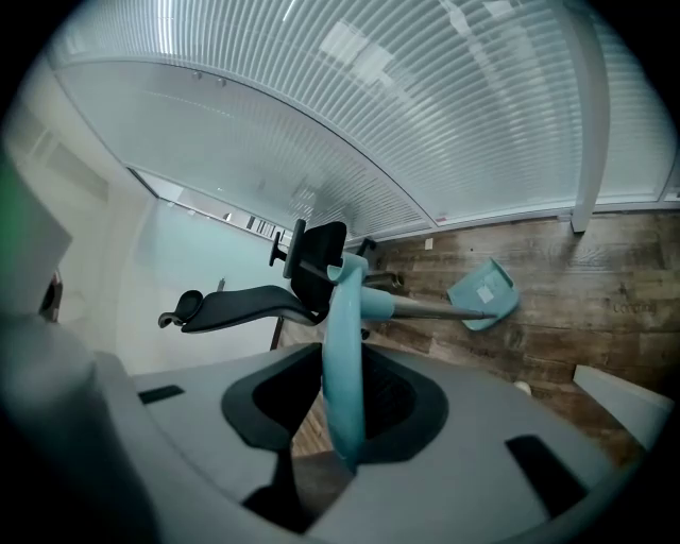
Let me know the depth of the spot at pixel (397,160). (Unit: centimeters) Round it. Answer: 47
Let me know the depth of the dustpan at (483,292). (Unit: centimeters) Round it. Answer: 48
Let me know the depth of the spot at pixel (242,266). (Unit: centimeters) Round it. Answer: 188
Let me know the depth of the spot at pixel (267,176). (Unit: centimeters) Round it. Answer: 73
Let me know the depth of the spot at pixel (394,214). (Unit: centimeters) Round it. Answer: 79
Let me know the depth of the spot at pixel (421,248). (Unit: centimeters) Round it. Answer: 79
